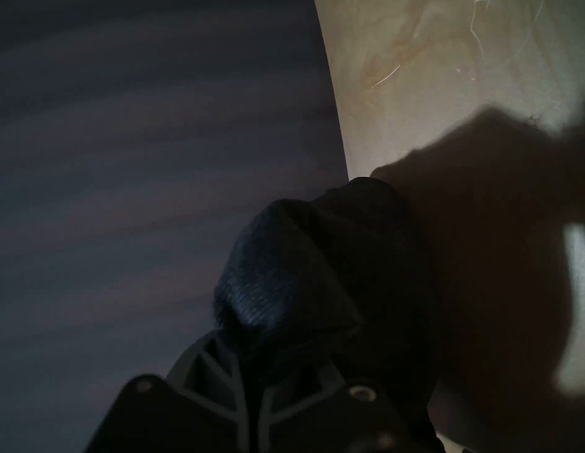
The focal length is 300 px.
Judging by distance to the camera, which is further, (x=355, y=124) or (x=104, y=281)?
(x=104, y=281)

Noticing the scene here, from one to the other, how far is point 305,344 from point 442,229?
181 millimetres

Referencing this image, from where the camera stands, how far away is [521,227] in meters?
0.17

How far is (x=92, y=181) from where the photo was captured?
0.66m

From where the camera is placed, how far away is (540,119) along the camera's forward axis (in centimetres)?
14.5

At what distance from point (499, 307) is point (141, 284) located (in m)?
0.74

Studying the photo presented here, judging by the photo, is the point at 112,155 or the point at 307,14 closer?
the point at 112,155

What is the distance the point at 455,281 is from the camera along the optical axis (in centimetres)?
22.4

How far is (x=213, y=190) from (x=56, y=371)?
0.64 m

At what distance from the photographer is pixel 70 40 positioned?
617 millimetres

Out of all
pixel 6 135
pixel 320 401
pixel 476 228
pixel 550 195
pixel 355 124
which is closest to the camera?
pixel 320 401

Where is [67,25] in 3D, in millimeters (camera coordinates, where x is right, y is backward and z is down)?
(-546, -611, -513)

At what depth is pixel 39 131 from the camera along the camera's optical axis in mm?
604

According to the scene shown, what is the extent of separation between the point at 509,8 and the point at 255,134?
2.296ft

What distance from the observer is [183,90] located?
720 millimetres

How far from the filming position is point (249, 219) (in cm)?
80.4

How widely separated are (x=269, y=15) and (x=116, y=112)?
486 millimetres

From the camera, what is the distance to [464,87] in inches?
7.23

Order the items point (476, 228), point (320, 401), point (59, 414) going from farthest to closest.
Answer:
point (59, 414)
point (476, 228)
point (320, 401)

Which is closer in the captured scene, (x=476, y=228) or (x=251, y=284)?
(x=251, y=284)

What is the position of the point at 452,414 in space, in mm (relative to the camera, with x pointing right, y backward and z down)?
(141, -240, 160)

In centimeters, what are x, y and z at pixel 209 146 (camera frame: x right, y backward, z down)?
(-20.6, -75.2, -20.5)

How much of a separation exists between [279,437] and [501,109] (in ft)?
0.64
